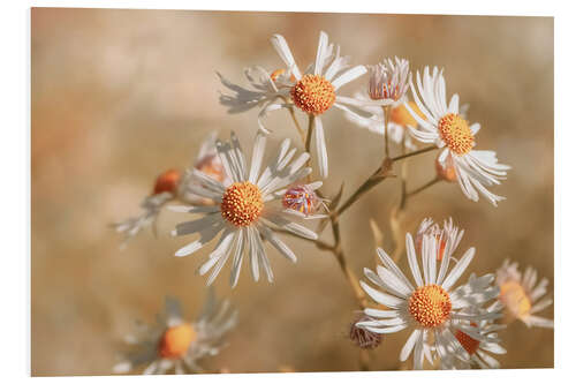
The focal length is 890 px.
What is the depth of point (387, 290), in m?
0.157
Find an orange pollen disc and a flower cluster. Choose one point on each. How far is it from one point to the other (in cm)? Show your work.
Orange pollen disc: at (313, 95), depth ≈ 15.2 cm
Flower cluster: at (298, 198), depth ≈ 15.0 cm
Offset across the image ≈ 1.8 cm
Depth offset = 15.2 - 15.0 = 0.2 cm
Distance = √(offset across the image² + depth offset²) = √(1.8² + 0.2²) = 1.8 cm
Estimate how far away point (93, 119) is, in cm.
17.3
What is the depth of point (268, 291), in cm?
17.9
